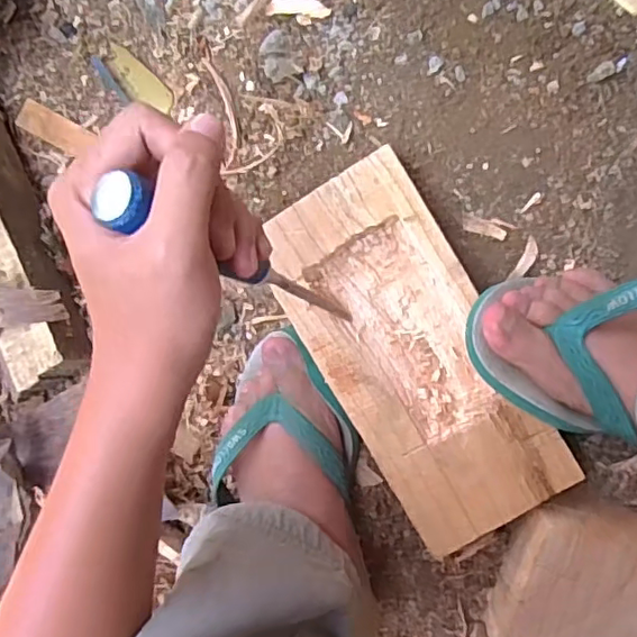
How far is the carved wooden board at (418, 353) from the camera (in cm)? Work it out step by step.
Edge pixels: (313, 191), (512, 521)
Real span ≈ 26.2 cm
Span in the image = √((512 - 313)² + (521 - 191)²) = 385 px
Focal length ≈ 650 px
Depth = focal length · real span / span in the image = 650 · 26.2 / 385 = 44.2 cm
